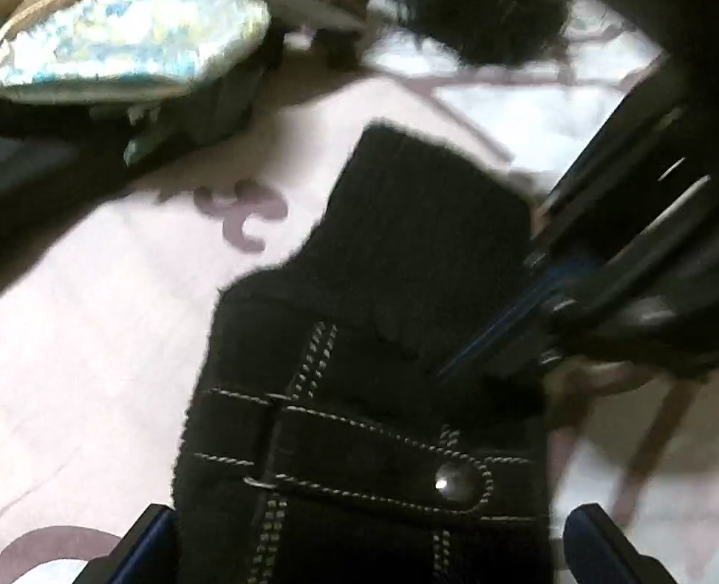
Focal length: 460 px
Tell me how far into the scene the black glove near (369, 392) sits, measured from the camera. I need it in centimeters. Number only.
12.1
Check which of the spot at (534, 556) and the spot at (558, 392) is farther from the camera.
spot at (558, 392)
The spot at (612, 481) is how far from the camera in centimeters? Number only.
12.4
